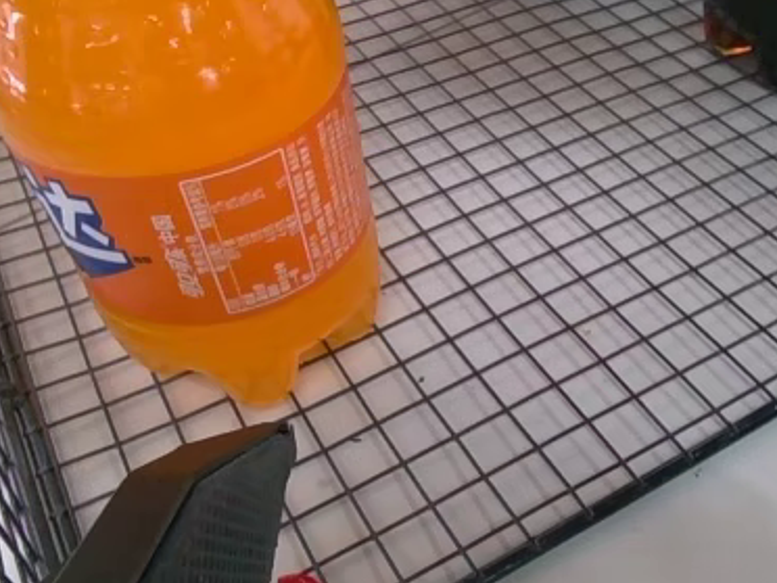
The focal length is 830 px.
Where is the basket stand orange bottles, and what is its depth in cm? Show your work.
Pixel: (172, 134)
Opposite edges: (15, 158), (342, 50)
Span in pixels = √((342 − 15)² + (158 − 50)²) = 344 px
Physical span ≈ 6.0 cm
Depth = focal length × physical span / span in pixels = 830 × 6.0 / 344 = 14.5 cm
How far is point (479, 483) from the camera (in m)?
0.172
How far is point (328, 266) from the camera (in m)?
0.170
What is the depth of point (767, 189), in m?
0.228
